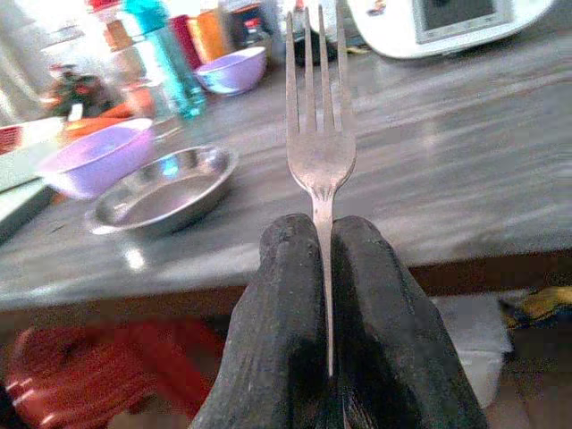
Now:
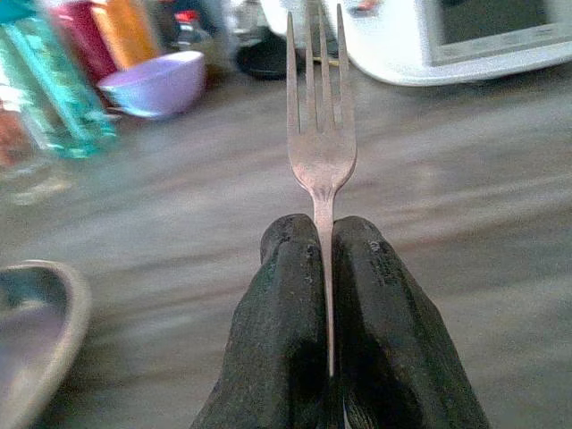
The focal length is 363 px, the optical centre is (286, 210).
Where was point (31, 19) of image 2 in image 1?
[163, 28]
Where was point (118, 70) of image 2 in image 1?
[202, 63]
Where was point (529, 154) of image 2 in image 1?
[467, 86]
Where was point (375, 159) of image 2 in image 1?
[381, 99]
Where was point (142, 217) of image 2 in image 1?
[241, 139]
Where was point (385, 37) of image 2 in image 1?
[390, 27]
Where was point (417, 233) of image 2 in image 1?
[397, 124]
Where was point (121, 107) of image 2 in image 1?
[209, 87]
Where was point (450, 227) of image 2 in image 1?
[415, 119]
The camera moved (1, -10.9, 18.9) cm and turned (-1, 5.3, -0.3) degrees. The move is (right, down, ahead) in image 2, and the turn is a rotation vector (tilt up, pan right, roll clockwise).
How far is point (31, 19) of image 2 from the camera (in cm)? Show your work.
Same point in image 1: (163, 28)
Lens distortion: small
Without the rotation = (163, 28) rotated by (1, -5.3, 0.3) degrees = (124, 12)
Parallax in x = 124 − 31 = 93 px
Pixels from centre = 124 − 286 = -162 px
Depth = (focal length × move right − pixels from centre × move ahead) ÷ parallax = (363 × 1 − (-162) × 18.9) ÷ 93 = (363 − (-3061.8)) ÷ 93 = 3424.8 ÷ 93 = 36.8 cm
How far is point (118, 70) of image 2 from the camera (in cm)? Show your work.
Same point in image 1: (202, 63)
Lens distortion: small
Without the rotation = (202, 63) rotated by (1, -5.3, 0.3) degrees = (166, 51)
Parallax in x = 166 − 118 = 48 px
Pixels from centre = 166 − 286 = -120 px
Depth = (focal length × move right − pixels from centre × move ahead) ÷ parallax = (363 × 1 − (-120) × 18.9) ÷ 48 = (363 − (-2268)) ÷ 48 = 2631 ÷ 48 = 54.8 cm
